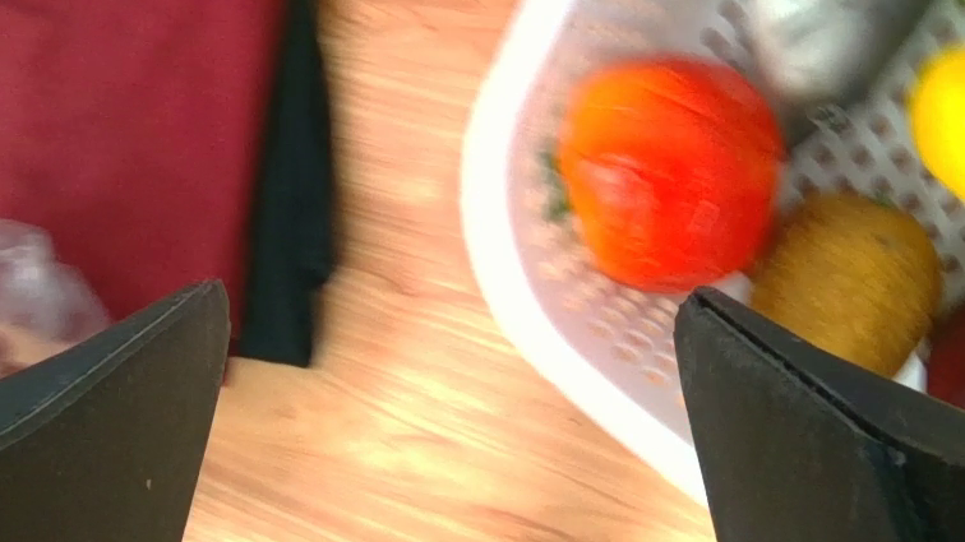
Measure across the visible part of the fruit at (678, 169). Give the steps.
Physical size ≈ 7.0 cm
Endpoints: (567, 201), (780, 140)
Size in pixels = √((780 - 567)² + (201 - 140)²) = 222 px
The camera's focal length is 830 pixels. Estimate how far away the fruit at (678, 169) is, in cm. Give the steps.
Distance from the camera = focal length × physical size / size in pixels = 830 × 7.0 / 222 = 26.2 cm
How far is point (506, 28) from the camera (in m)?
0.34
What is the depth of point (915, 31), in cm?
24.7
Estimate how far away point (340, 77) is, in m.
0.37
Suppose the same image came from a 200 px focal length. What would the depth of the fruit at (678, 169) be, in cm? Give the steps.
Distance from the camera = focal length × physical size / size in pixels = 200 × 7.0 / 222 = 6.3 cm
